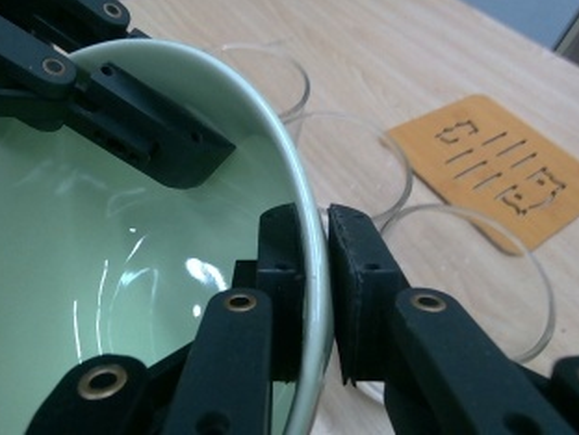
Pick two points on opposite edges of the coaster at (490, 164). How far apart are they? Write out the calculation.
Physical span ≈ 14.0 cm
Opposite edges: (422, 117), (571, 222)
Span in the image = sqrt((571 - 422)^2 + (222 - 117)^2) = 182 px
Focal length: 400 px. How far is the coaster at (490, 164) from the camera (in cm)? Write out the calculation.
Distance from the camera = focal length * physical span / span in the image = 400 * 14.0 / 182 = 30.8 cm
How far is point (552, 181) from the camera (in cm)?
32.2
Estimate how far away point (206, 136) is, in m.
0.098
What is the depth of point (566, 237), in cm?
29.1
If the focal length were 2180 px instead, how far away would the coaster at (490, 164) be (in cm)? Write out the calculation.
Distance from the camera = focal length * physical span / span in the image = 2180 * 14.0 / 182 = 167.7 cm
